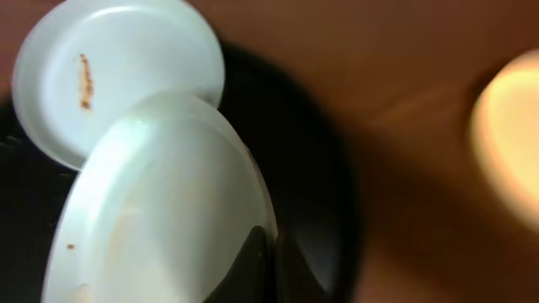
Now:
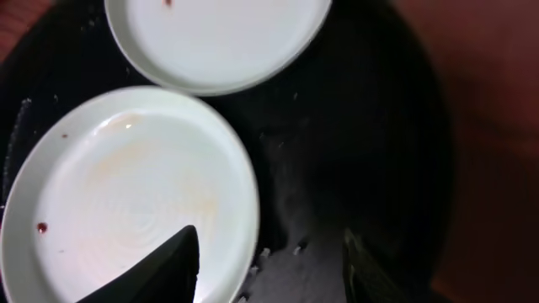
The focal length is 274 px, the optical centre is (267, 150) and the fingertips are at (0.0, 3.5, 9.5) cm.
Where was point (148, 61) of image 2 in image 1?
[75, 156]
